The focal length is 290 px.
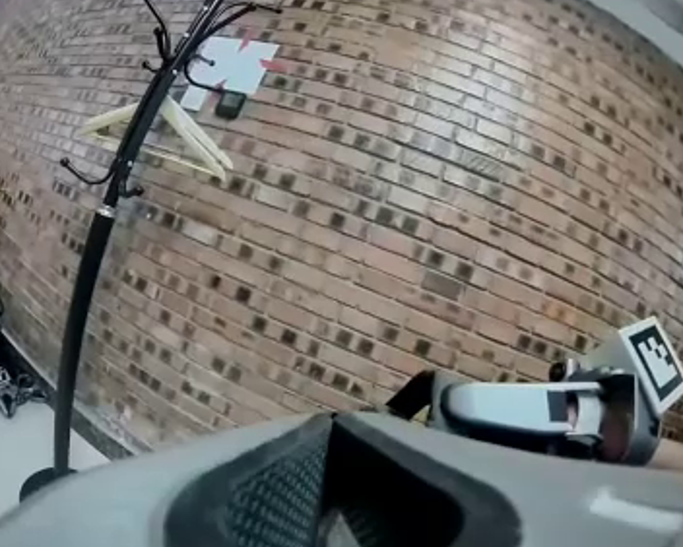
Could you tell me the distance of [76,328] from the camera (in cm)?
55.7

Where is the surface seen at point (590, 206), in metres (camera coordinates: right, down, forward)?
(0.772, -0.210, 0.743)

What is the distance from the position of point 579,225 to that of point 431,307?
0.530 meters

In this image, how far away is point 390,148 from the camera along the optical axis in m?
0.798

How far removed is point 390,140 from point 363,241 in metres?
0.307

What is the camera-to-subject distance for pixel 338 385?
796mm

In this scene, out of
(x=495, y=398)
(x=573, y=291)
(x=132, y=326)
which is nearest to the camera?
(x=495, y=398)

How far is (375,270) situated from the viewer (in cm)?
79.5

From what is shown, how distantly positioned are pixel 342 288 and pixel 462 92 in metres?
0.703

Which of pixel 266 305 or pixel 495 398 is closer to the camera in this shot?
pixel 495 398

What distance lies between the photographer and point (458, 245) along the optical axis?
2.549 ft

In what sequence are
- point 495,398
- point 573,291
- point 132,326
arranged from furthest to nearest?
point 132,326, point 573,291, point 495,398

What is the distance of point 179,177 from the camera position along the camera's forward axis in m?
0.859

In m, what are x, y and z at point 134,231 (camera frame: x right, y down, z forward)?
(-0.707, -0.146, 0.873)

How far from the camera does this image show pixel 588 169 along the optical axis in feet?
2.447

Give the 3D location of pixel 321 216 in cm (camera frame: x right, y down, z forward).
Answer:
(-5.7, -16.1, 81.1)

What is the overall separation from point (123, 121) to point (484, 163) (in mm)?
982

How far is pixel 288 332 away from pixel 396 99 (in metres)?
0.760

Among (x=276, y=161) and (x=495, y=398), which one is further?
(x=276, y=161)

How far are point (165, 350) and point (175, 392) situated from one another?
0.481 feet

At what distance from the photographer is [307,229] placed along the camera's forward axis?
2.668 feet

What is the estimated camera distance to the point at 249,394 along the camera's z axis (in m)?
0.820

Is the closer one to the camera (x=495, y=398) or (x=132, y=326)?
(x=495, y=398)
